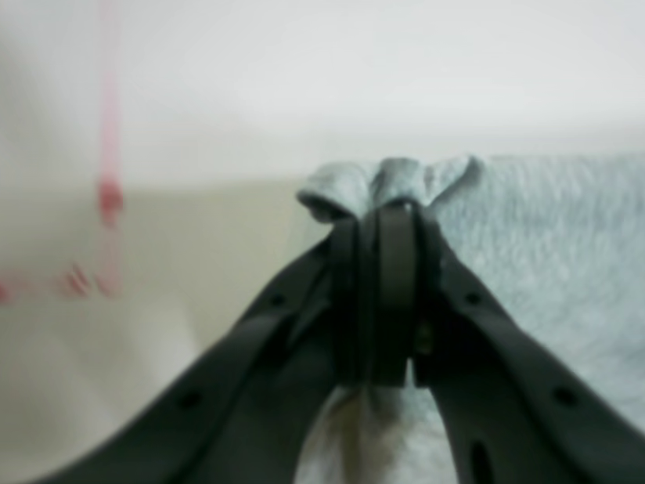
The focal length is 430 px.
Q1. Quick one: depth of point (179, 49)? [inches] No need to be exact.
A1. 9

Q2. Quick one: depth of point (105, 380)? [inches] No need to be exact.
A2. 8

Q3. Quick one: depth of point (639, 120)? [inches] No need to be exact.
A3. 7

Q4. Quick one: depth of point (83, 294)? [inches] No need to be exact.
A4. 8

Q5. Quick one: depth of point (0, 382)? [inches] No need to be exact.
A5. 8

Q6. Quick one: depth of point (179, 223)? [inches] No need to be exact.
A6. 8

